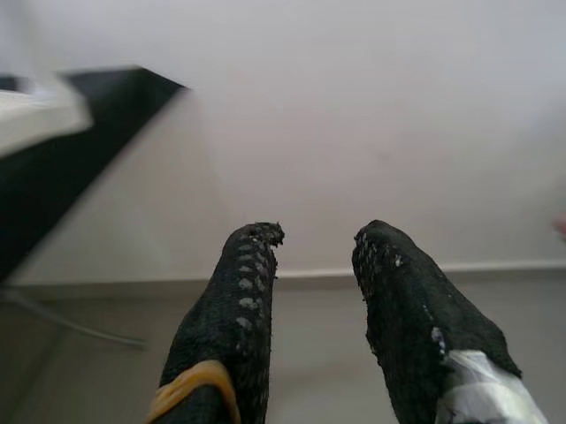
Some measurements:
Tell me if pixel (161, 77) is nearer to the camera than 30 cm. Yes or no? no
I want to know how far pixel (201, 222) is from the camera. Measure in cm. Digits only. 88.6
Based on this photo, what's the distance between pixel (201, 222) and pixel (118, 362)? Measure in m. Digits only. 0.394
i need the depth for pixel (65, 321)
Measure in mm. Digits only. 832
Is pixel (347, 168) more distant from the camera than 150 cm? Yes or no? no
